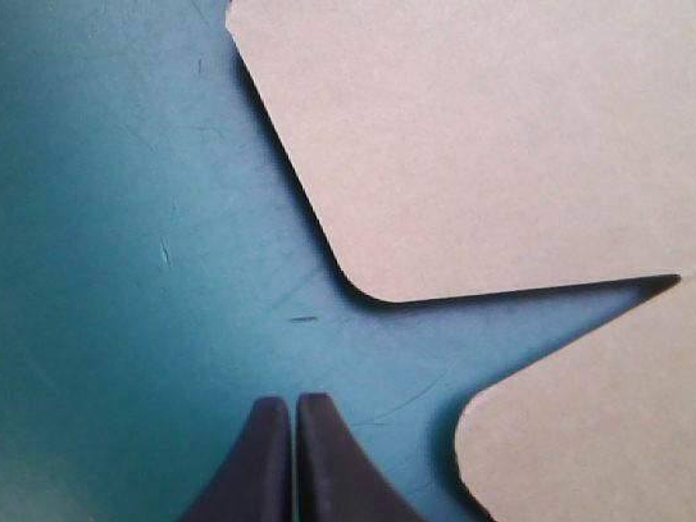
how far do my fingers have to go to hit the box at x=497, y=141, each way
Round it. Write numbers in words.
right: seven centimetres; up: four centimetres; forward: twelve centimetres

